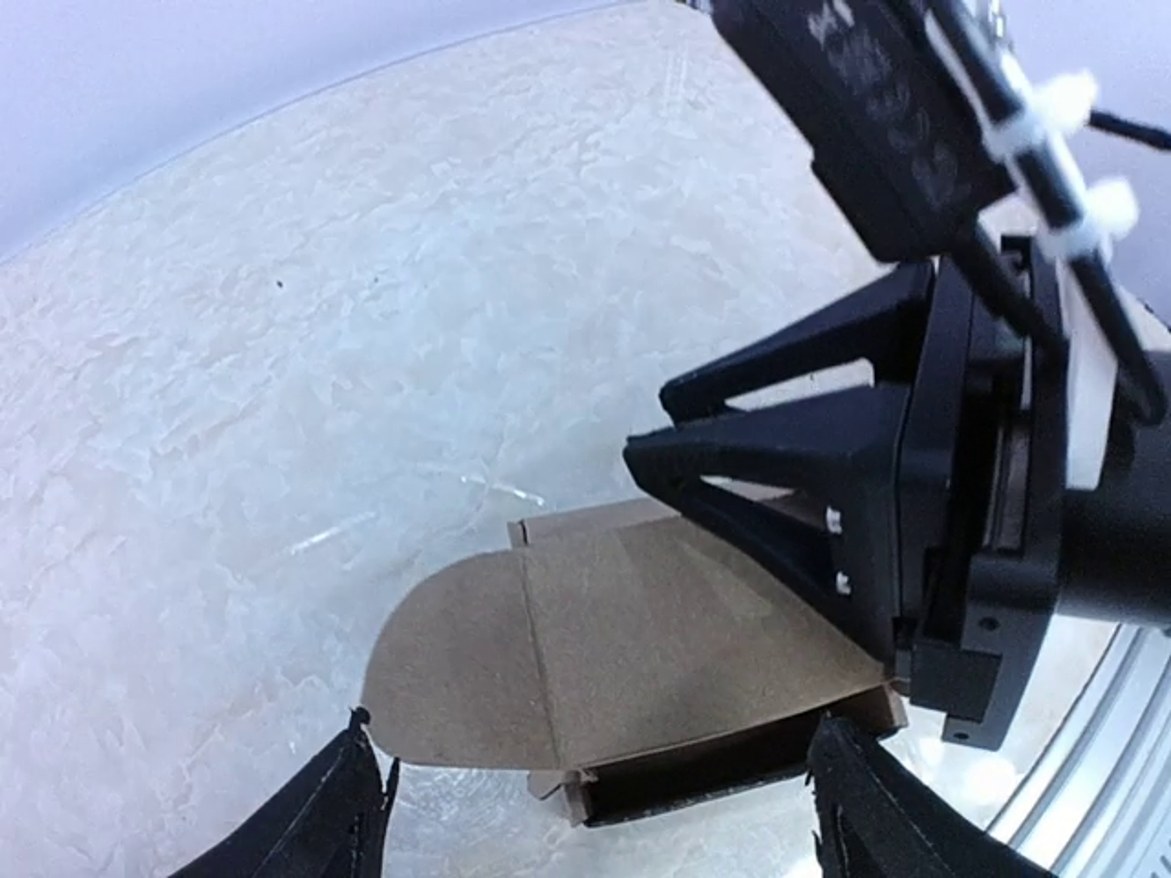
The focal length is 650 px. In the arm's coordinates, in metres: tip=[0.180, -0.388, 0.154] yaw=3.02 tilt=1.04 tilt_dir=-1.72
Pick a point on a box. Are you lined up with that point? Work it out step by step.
Box: at (624, 659)
Going straight down, the gripper lands at: (589, 771)
Offset right in the image ≈ 0.008 m
Offset up in the image ≈ 0.024 m
Image right, in the arm's axes = (cos(yaw), sin(yaw)) = (cos(3.02), sin(3.02)) = (-0.993, 0.121)
Image up, in the arm's axes = (-sin(yaw), cos(yaw)) = (-0.121, -0.993)
Move = offset right × image right + offset up × image up = 0.008 × (-0.993, 0.121) + 0.024 × (-0.121, -0.993) = (-0.011, -0.023) m
Goal = tip + move = (0.180, -0.388) + (-0.011, -0.023) = (0.169, -0.411) m
Distance to move = √((-0.011)² + (-0.023)²) = 0.025 m
Lined up (within 0.02 m)? 0.025 ≥ 0.02, so no
